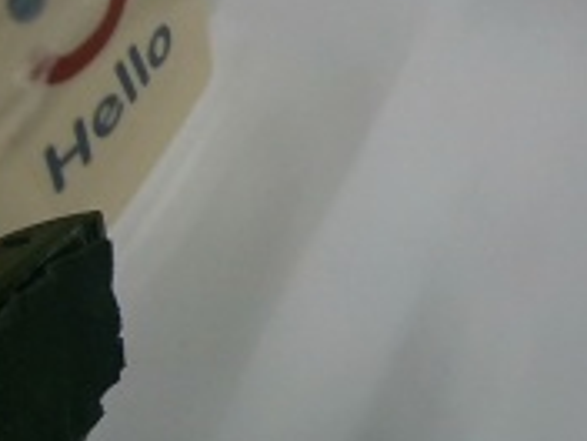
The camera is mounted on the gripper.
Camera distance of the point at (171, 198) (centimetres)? 28.6 cm
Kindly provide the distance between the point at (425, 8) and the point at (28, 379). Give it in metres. 0.293 m
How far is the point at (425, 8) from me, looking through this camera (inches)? 13.1 in
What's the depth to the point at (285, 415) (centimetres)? 24.2 cm
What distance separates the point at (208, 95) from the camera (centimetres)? 31.1 cm
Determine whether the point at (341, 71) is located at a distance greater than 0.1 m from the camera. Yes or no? yes
